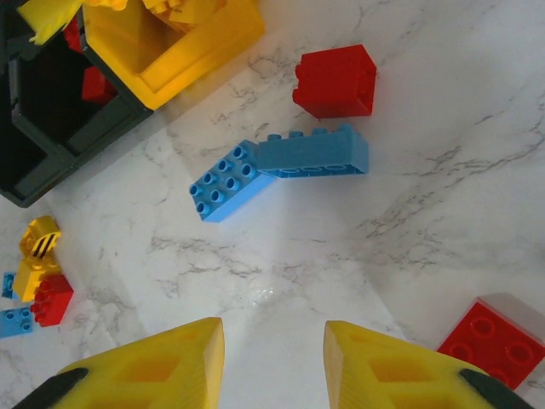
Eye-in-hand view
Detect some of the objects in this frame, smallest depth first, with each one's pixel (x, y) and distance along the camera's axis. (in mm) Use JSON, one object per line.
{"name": "red toy brick", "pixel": [485, 338], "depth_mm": 154}
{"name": "blue toy brick", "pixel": [343, 151], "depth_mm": 187}
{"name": "red toy brick", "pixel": [336, 83], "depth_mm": 193}
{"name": "blue toy brick", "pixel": [235, 180], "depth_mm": 235}
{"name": "yellow plastic bin", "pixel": [156, 61], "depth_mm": 259}
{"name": "black plastic bin", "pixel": [47, 132], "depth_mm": 319}
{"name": "red toy brick", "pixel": [96, 89], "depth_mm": 324}
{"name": "red toy brick", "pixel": [53, 296], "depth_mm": 360}
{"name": "yellow toy brick", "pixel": [31, 271], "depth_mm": 368}
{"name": "yellow toy brick", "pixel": [42, 234], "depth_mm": 386}

